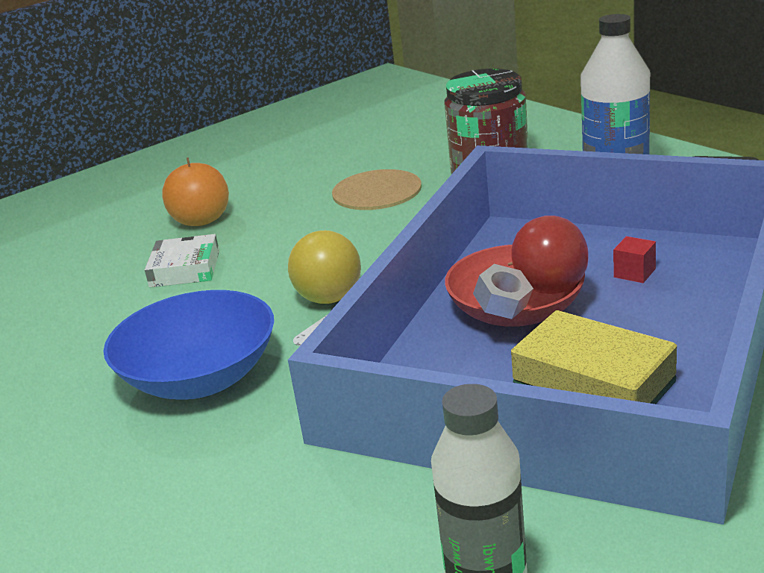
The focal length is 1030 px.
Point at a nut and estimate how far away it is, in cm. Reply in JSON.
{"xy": [503, 291], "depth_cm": 80.9}
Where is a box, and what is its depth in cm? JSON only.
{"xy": [182, 260], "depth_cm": 101.4}
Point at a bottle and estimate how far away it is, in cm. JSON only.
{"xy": [477, 486], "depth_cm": 56.2}
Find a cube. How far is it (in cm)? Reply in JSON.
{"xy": [634, 259], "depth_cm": 89.9}
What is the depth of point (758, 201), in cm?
93.4
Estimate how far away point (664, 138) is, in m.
1.192
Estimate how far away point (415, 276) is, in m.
0.894
